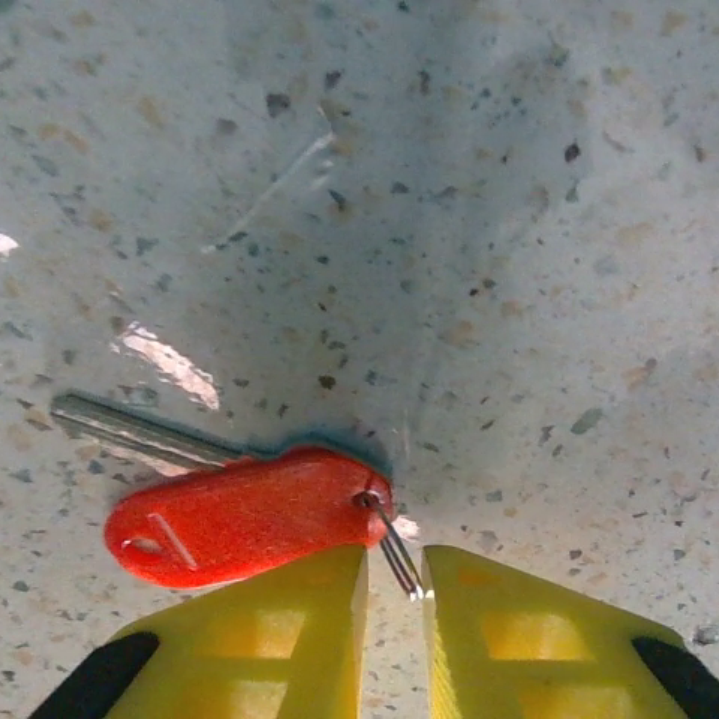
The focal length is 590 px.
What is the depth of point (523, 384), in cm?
8.8
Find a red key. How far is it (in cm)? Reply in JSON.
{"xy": [238, 520], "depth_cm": 9.4}
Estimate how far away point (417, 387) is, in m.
0.087
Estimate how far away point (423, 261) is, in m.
0.078
